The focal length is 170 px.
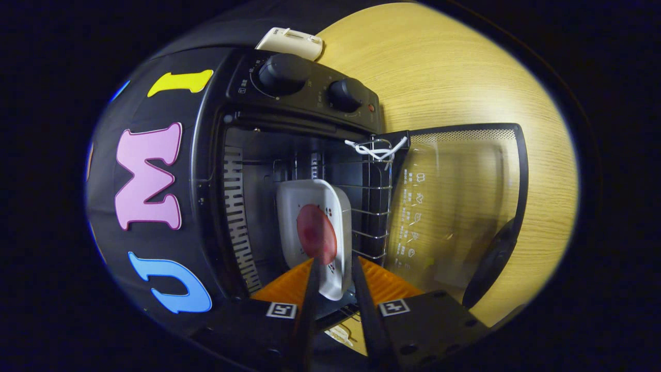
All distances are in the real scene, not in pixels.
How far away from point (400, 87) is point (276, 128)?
0.577 ft

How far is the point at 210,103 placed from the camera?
67 mm

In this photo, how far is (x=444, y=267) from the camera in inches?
5.07

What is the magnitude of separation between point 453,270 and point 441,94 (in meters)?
0.227

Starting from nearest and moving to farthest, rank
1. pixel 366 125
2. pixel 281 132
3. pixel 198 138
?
1. pixel 198 138
2. pixel 281 132
3. pixel 366 125

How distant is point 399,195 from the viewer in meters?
0.175

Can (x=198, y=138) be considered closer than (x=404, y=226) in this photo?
Yes

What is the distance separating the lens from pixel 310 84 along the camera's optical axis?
11.0 cm

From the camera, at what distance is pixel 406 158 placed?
169 mm

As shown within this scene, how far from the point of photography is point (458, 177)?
130 mm

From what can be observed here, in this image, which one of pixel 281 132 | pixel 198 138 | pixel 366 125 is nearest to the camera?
pixel 198 138

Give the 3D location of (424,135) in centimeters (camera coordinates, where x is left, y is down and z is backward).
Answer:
(-9.1, -6.2, -14.4)

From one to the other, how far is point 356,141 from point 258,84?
0.111 meters

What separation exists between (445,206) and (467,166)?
0.173ft

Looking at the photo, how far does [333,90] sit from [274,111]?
5.8 centimetres

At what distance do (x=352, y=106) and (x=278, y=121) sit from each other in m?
0.069

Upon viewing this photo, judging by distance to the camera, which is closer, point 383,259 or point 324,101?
point 324,101

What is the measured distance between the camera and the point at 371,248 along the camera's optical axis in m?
0.172

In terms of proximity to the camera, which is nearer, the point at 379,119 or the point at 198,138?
the point at 198,138

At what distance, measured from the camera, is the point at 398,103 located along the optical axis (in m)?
0.173

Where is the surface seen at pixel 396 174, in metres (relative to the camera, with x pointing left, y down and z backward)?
(-0.065, -0.016, -0.167)

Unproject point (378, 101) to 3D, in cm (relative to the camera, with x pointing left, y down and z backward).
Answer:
(-5.2, -12.0, -17.1)

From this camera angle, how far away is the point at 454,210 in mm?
132
